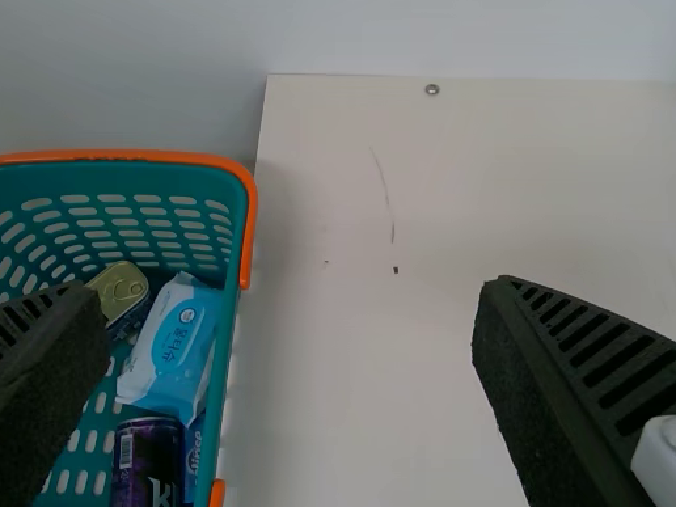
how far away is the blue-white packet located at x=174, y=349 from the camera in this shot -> Approx. 48.8 cm
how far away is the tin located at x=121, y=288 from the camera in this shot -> Approx. 51.9 cm
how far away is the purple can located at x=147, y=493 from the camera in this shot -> Approx. 42.3 cm
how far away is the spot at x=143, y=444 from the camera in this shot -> Approx. 44.1 cm
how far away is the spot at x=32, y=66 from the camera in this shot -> Approx. 52.6 cm
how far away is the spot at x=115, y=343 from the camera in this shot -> Approx. 53.2 cm
